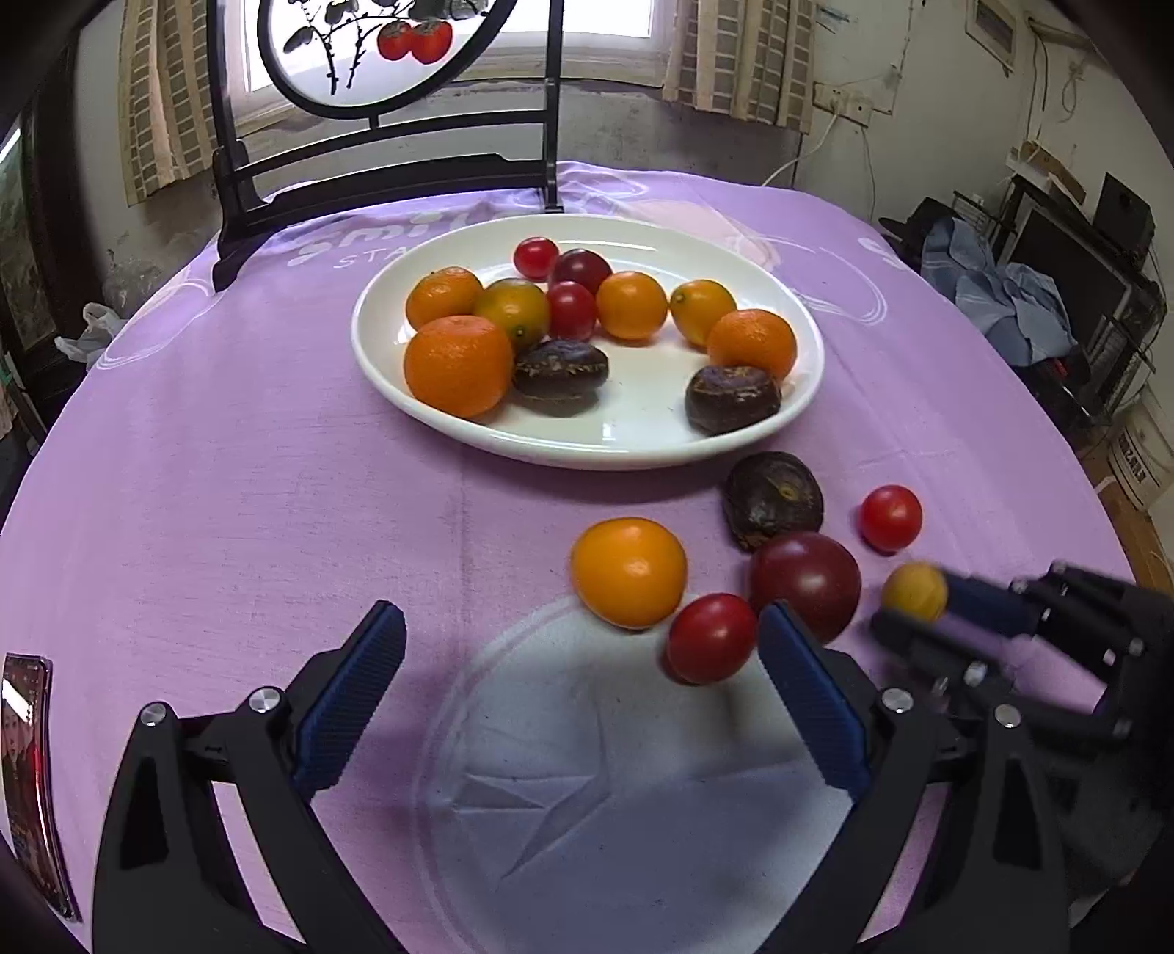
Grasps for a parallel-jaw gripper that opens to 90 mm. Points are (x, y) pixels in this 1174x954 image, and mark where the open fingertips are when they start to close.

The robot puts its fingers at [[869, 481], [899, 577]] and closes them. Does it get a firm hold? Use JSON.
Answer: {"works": true}

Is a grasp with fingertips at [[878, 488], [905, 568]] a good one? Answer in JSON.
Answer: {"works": true}

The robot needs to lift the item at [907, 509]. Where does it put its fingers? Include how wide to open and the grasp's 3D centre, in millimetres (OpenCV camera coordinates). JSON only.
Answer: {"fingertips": [[847, 484], [918, 567]], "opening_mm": 52, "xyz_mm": [138, 19, 170]}

